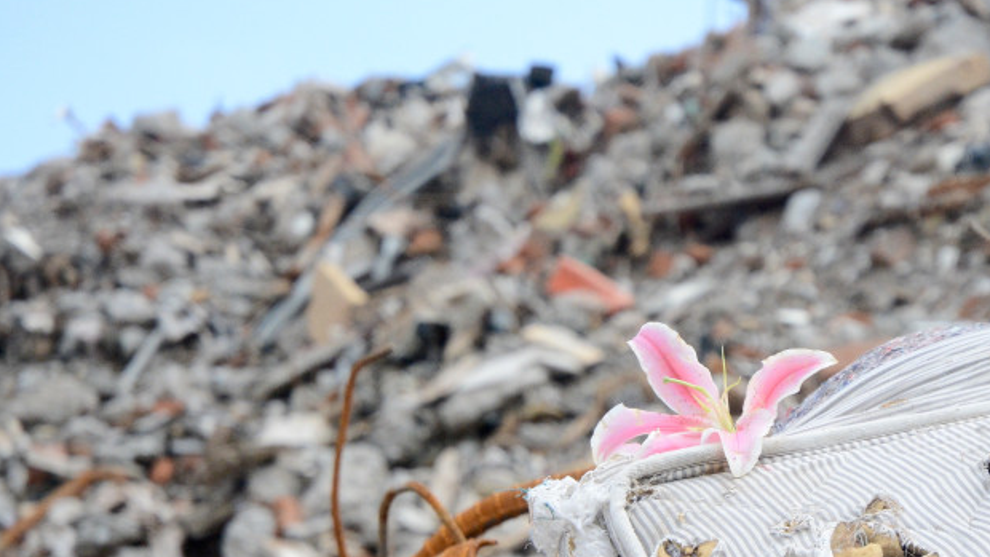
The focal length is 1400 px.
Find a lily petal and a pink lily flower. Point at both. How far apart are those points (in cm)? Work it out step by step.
Lily petal: at (633, 428), depth ≈ 92.8 cm
Pink lily flower: at (701, 402), depth ≈ 91.9 cm
Offset in the image plane ≈ 4.9 cm
Depth offset = 92.8 − 91.9 = 0.9 cm
Distance = √(offset in the image plane² + depth offset²) = √(4.9² + 0.9²) = 5.0 cm
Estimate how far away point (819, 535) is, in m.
0.813
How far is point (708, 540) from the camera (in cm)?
82.7
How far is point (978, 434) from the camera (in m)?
0.887
